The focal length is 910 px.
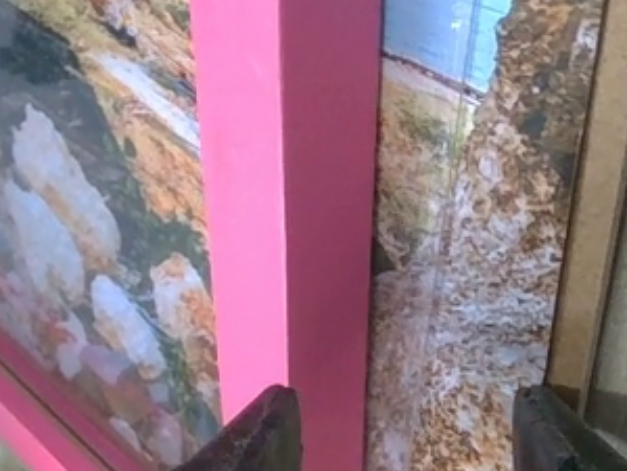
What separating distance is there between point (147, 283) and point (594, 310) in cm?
13.7

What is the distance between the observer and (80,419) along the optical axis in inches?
12.25

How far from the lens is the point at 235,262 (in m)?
0.160

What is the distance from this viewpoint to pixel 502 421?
15.4cm

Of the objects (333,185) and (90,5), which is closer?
(333,185)

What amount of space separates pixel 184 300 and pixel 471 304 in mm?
96

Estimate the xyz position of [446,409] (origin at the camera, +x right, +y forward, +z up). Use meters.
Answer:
(0.025, 0.164, -0.032)

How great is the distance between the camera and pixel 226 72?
0.142m

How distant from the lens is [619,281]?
0.128 metres

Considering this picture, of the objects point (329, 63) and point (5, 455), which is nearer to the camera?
point (329, 63)

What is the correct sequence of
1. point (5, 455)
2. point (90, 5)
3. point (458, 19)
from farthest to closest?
point (5, 455) → point (90, 5) → point (458, 19)

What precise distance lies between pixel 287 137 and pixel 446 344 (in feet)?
0.154

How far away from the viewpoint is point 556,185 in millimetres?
128

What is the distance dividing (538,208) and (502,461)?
0.052m

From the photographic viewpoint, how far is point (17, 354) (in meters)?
0.337

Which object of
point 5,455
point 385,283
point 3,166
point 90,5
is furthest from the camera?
point 5,455

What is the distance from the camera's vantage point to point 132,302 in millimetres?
249

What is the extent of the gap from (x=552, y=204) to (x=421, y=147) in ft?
0.083

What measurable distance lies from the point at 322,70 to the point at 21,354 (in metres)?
0.233

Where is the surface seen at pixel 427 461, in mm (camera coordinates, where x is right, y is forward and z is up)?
(23, 174, -44)

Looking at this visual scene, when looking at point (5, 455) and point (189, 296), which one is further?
point (5, 455)

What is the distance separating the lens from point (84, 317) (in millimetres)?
279

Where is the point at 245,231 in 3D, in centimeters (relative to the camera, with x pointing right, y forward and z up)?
(-1.1, 15.4, 0.0)
